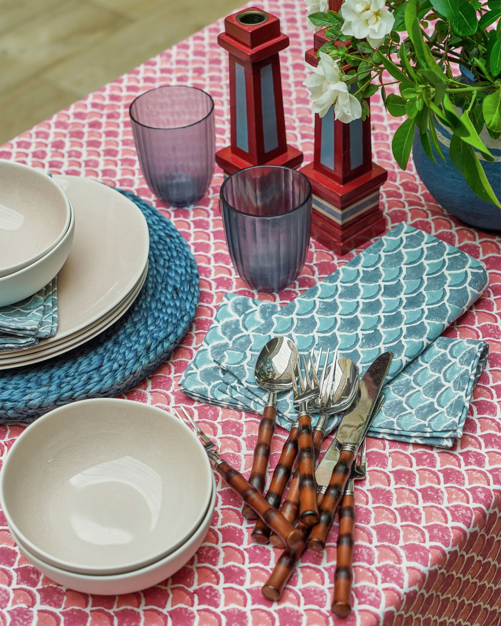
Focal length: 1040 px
Judging from the image, the folded cloth napkin located at <361, 330> is about 11.0 inches long.
A gripper closing on the tall red candle holder located at <342, 178> needs an opening of about 2.9 inches.
Measured across, the silver knife located at <347, 447> comes to 0.8 inches.
The true width of the folded cloth napkin located at <361, 330> is 6.3 inches.
The folded cloth napkin located at <361, 330> sits 37.0 inches from the camera.
